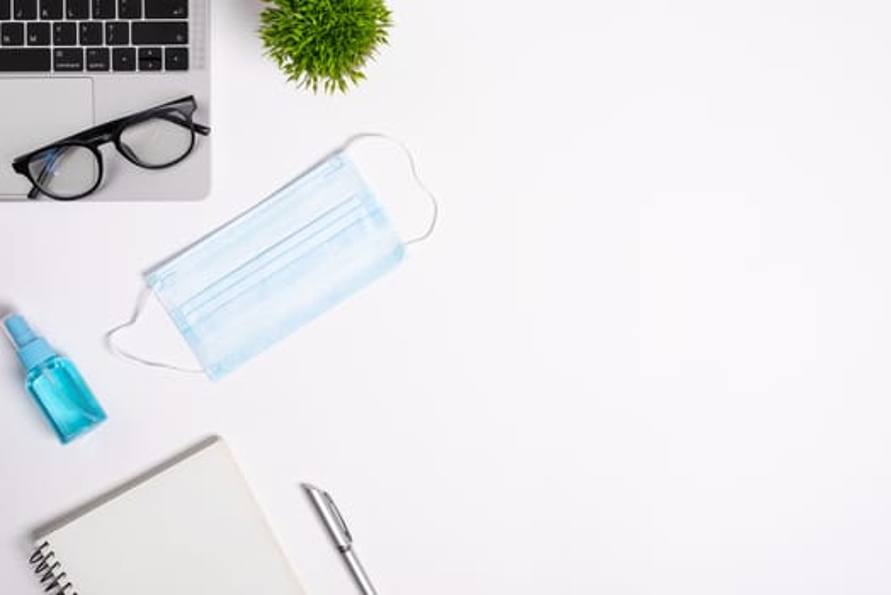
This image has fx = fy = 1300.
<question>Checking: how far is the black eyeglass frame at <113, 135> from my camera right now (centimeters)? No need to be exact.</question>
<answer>94 centimeters.</answer>
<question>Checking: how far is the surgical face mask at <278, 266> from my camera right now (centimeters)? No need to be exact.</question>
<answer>98 centimeters.</answer>
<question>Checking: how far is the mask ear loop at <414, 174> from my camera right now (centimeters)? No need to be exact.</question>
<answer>97 centimeters.</answer>
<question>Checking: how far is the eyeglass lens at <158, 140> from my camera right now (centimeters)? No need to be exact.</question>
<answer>95 centimeters.</answer>
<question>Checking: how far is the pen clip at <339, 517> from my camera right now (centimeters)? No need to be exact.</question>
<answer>98 centimeters.</answer>
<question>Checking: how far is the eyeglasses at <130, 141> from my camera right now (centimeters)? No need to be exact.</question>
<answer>95 centimeters.</answer>
